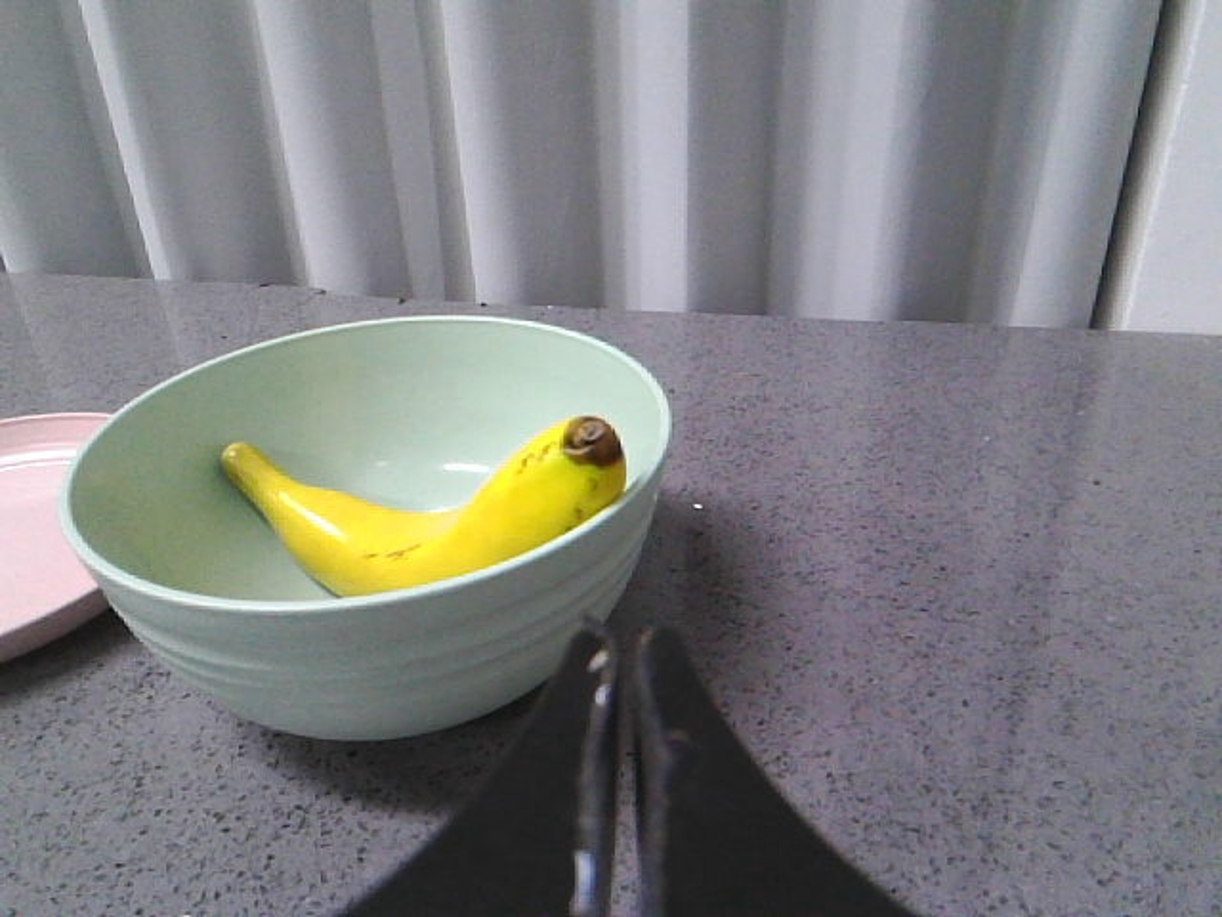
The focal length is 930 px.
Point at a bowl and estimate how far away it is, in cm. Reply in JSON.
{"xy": [396, 411], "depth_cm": 40.8}
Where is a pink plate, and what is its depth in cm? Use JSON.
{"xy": [48, 593], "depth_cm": 38.9}
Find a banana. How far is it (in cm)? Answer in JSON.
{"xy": [358, 545], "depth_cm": 34.2}
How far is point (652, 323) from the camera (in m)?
0.646
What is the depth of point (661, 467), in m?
0.289
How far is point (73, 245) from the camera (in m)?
0.787
